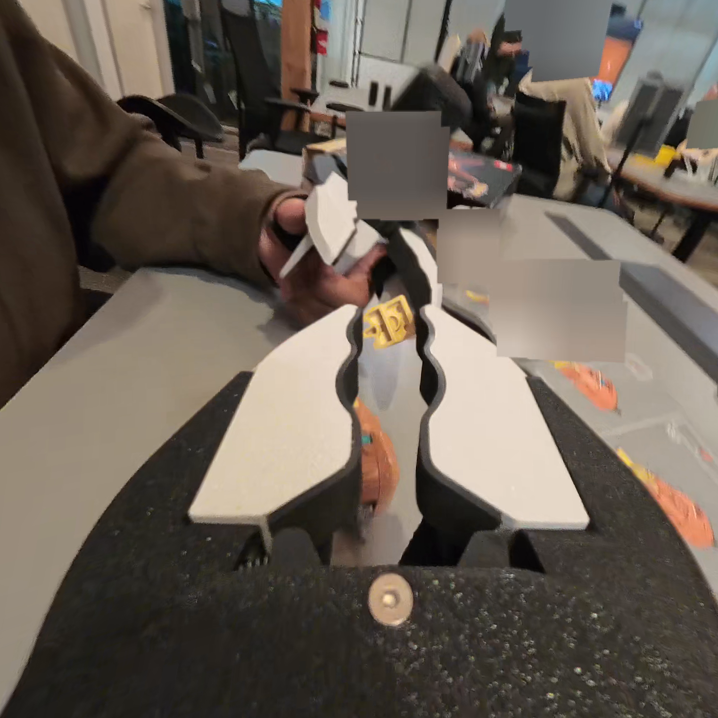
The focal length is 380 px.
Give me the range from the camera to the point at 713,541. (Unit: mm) 225 millimeters
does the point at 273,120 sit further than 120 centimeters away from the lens Yes
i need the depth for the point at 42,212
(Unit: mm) 292 millimeters
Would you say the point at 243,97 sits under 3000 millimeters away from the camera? Yes
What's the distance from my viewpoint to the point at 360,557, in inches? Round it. 8 inches
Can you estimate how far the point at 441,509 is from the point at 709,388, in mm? 426 millimeters
